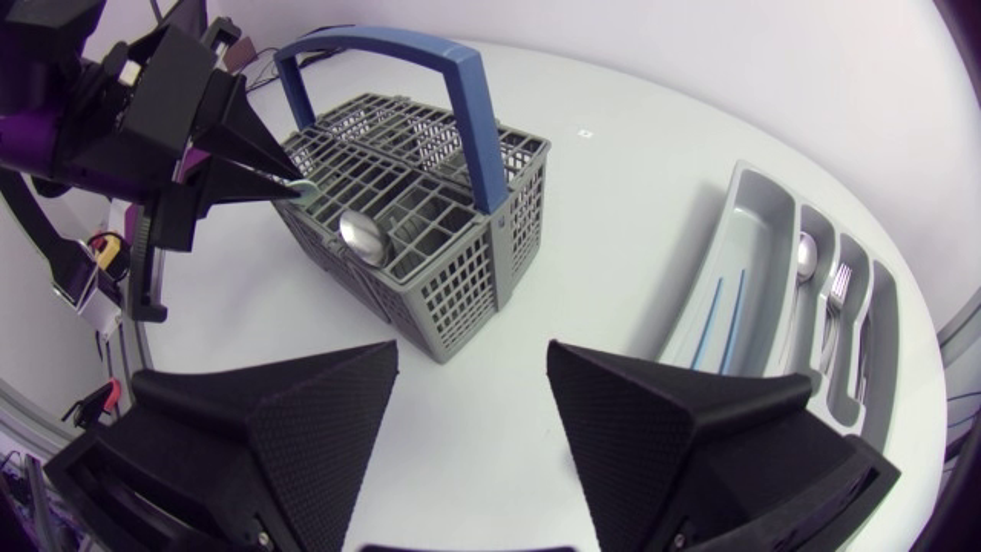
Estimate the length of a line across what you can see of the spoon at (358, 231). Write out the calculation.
Actual size ≈ 3.4 cm
Endpoints: (341, 214), (386, 259)
Apparent size = √((386 - 341)² + (259 - 214)²) = 64 px
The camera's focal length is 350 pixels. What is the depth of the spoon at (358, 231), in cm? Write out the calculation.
Depth = focal length · actual size / apparent size = 350 · 3.4 / 64 = 18.6 cm
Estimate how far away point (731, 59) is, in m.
0.404
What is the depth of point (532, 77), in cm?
56.6
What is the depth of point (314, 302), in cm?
31.5
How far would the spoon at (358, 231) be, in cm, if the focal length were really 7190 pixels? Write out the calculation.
Depth = focal length · actual size / apparent size = 7190 · 3.4 / 64 = 382.0 cm
